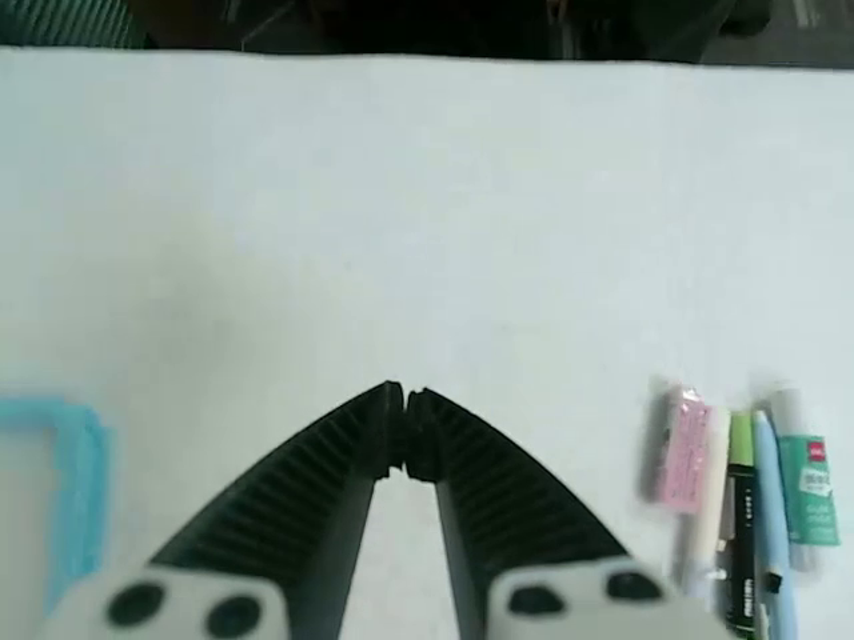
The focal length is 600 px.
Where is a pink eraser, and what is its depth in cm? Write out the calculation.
Position in the image: (683, 456)
Edges: (675, 510), (691, 389)
Apparent span = sqrt((691 - 675)**2 + (510 - 389)**2) = 122 px
Physical span ~ 6.2 cm
Distance from the camera = focal length * physical span / apparent span = 600 * 6.2 / 122 = 30.5 cm
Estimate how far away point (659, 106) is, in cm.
37.1
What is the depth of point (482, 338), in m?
0.33
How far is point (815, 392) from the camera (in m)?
0.31
